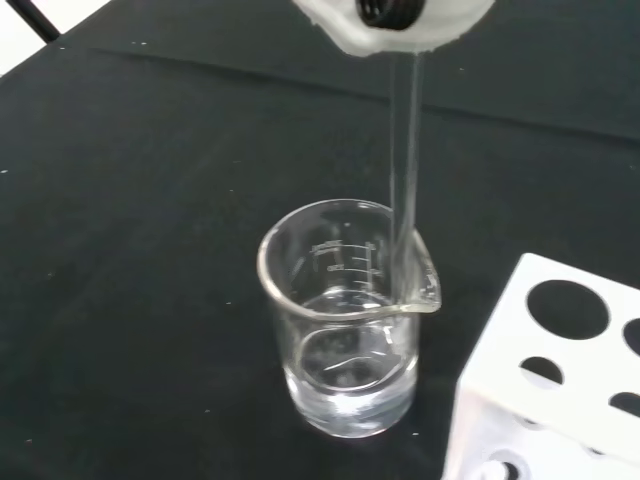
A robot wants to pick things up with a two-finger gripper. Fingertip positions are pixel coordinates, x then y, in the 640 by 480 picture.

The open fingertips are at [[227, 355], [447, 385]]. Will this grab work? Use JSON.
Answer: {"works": false, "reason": "slips"}

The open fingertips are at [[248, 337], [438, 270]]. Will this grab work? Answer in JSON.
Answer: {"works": true}

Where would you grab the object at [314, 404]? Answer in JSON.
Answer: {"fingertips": [[245, 307], [452, 291]]}

